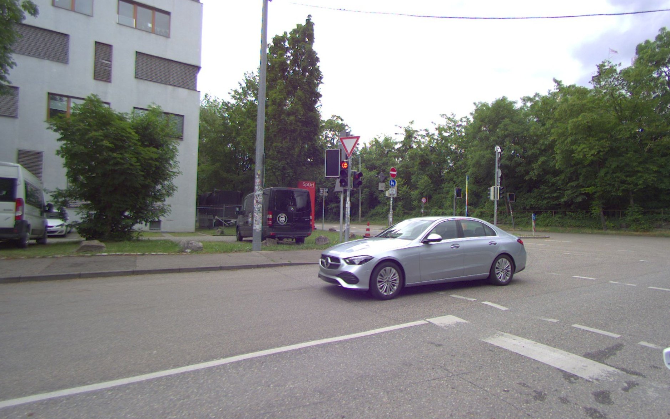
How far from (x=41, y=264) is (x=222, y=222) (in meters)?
20.9

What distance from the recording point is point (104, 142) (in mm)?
12277

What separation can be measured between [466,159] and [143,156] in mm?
32112

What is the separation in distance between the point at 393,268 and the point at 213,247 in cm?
772

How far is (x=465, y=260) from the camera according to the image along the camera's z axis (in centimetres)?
691

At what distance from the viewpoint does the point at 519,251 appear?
24.7 feet

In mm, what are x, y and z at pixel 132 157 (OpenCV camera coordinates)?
(-7258, -1792, 12721)

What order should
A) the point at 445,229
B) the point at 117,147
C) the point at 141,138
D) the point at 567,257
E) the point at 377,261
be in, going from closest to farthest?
the point at 377,261 < the point at 445,229 < the point at 567,257 < the point at 117,147 < the point at 141,138

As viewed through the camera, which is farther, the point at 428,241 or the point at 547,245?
the point at 547,245

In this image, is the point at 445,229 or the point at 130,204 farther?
the point at 130,204

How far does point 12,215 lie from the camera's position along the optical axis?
10216 millimetres

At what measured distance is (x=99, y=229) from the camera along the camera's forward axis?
14447mm

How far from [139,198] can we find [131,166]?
2.97m

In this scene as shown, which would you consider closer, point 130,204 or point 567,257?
point 567,257

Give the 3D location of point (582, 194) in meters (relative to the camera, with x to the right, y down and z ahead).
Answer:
(20.74, -1.21, 29.13)

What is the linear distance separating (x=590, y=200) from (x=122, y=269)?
104 feet

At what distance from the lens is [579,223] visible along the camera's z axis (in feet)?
96.2

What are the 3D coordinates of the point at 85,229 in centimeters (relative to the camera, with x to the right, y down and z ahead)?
(-982, 75, 1402)

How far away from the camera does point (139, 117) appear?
542 inches

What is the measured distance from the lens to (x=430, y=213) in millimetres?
43825

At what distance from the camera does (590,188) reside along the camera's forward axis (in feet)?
97.7

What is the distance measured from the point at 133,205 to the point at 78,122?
3.50m

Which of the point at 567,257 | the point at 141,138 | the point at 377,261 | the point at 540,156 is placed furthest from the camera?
the point at 540,156
